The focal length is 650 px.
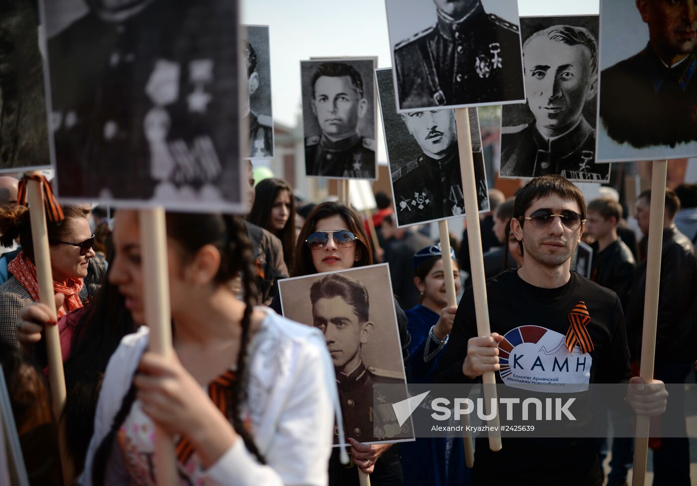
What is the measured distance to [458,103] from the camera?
2764 mm

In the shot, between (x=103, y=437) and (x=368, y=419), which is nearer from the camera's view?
(x=103, y=437)

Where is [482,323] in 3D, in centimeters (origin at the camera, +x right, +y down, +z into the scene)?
(55, 33, 269)

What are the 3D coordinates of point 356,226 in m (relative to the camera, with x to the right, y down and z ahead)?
(0.04, -0.09, 3.56)

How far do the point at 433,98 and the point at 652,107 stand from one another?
1.09 metres

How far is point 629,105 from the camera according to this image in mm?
3070

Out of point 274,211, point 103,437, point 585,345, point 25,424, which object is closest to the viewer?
point 103,437

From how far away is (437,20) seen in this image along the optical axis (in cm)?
281

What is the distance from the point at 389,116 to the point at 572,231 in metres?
1.44

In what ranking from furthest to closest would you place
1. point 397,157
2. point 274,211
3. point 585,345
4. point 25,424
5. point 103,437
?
point 274,211, point 397,157, point 585,345, point 25,424, point 103,437

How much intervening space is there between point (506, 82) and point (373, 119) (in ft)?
6.07

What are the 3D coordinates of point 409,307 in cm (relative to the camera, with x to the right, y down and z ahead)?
(66, 70, 700)

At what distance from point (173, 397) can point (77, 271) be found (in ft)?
6.82

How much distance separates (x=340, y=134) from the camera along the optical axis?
4609 millimetres

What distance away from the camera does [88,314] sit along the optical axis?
8.99ft

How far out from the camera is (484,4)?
2.79 meters

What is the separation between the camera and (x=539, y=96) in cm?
383

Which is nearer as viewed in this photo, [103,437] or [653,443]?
[103,437]

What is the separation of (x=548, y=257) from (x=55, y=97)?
214 centimetres

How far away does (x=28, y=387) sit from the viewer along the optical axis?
7.16 feet

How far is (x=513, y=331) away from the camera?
9.51 ft

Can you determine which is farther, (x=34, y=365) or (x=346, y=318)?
(x=346, y=318)

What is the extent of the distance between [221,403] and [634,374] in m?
4.56
